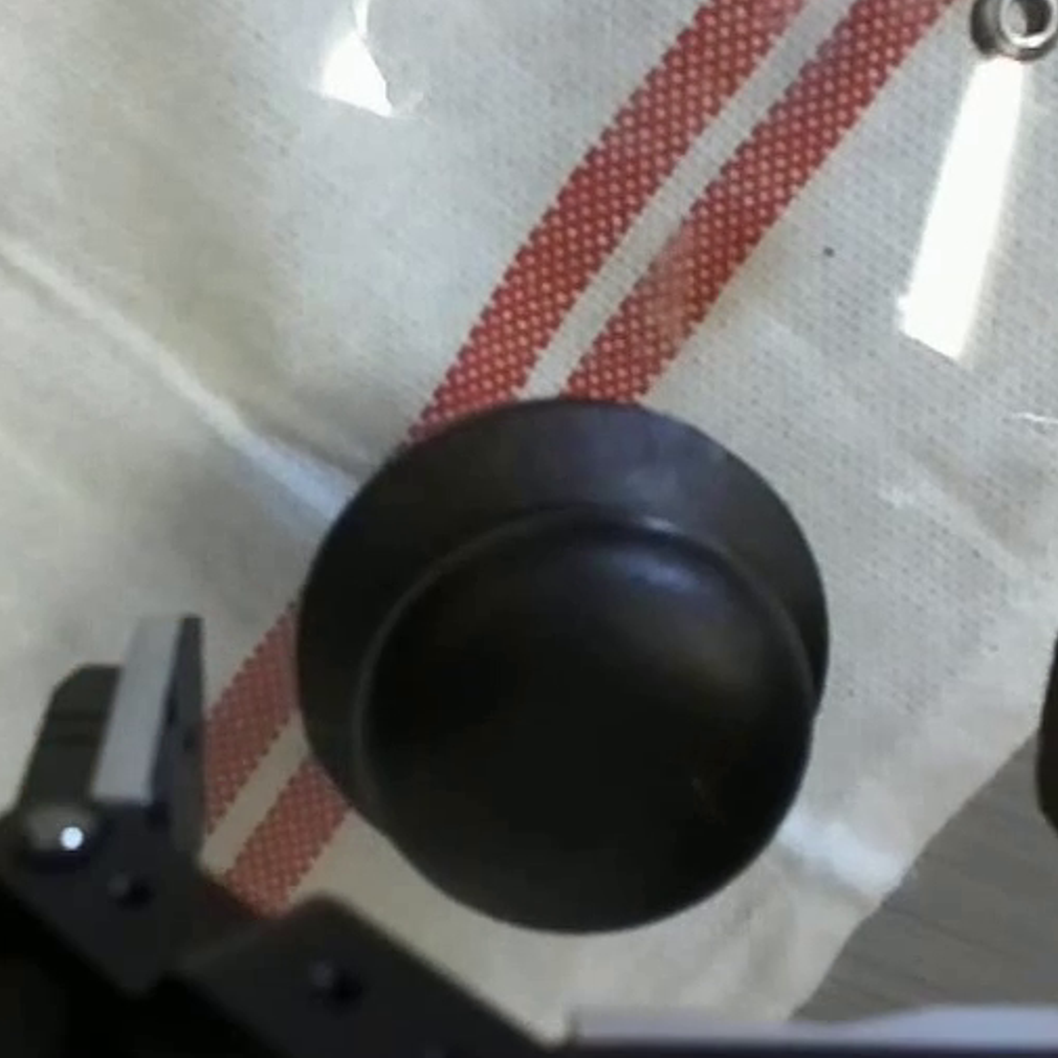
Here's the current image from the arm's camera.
Could you tell me whether the black knob seen at (562,619) would fit into a gap 0.1 m wide? Reply YES or NO.
=> YES
depth check: the black knob seen at (562,619) vs the lid seen at (878,105), which is farther
=> The lid
